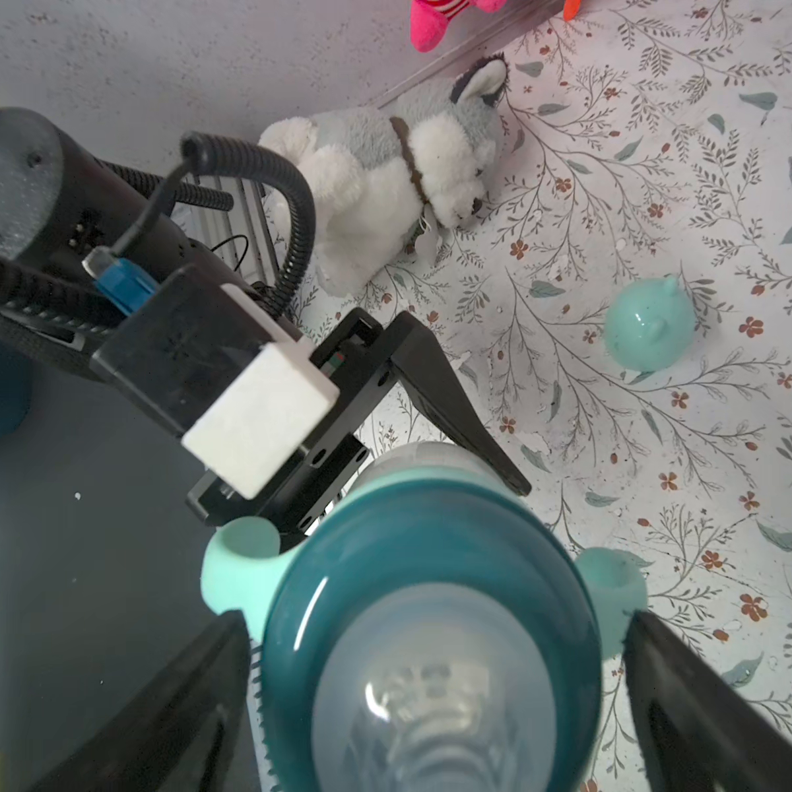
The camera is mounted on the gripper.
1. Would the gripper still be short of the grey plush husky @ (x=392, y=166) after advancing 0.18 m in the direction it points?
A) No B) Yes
B
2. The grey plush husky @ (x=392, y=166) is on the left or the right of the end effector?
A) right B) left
B
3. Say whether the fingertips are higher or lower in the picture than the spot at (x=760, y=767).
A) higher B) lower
A
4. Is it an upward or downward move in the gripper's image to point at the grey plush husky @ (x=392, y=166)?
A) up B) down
A
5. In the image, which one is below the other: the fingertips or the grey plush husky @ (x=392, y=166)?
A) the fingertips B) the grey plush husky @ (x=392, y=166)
A
